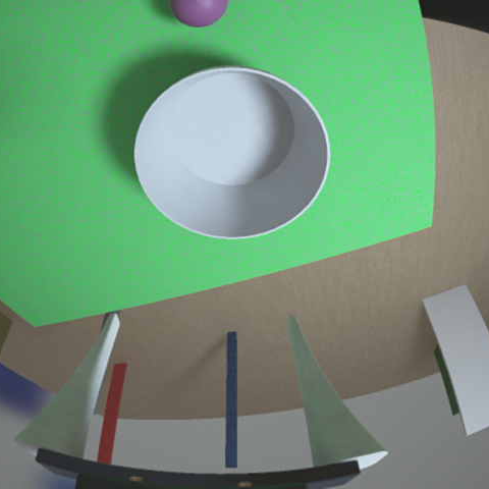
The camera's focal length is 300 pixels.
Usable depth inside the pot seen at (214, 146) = 3.9 in
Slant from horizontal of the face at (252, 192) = 70°
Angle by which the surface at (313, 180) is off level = 83°
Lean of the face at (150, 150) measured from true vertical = 12°
